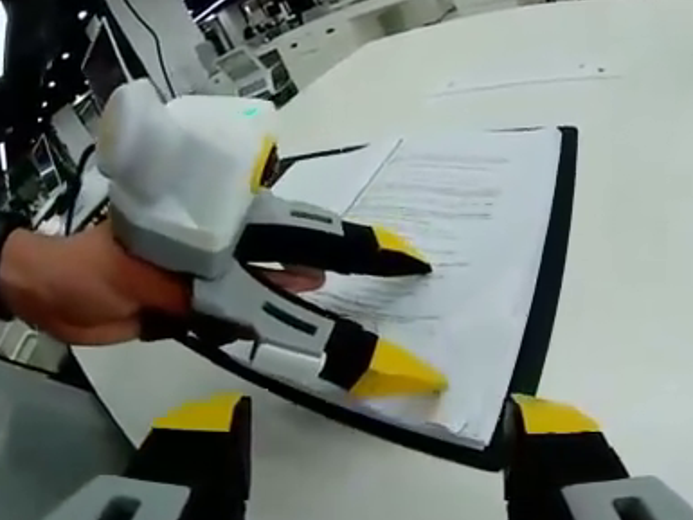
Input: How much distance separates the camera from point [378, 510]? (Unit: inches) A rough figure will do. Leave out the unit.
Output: 7
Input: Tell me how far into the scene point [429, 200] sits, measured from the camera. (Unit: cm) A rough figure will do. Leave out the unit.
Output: 32
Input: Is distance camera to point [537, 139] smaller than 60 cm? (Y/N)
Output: Y
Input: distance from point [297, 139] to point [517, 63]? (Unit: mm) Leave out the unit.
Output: 385
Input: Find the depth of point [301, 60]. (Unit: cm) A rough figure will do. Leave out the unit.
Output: 269
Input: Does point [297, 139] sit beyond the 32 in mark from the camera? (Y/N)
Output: N
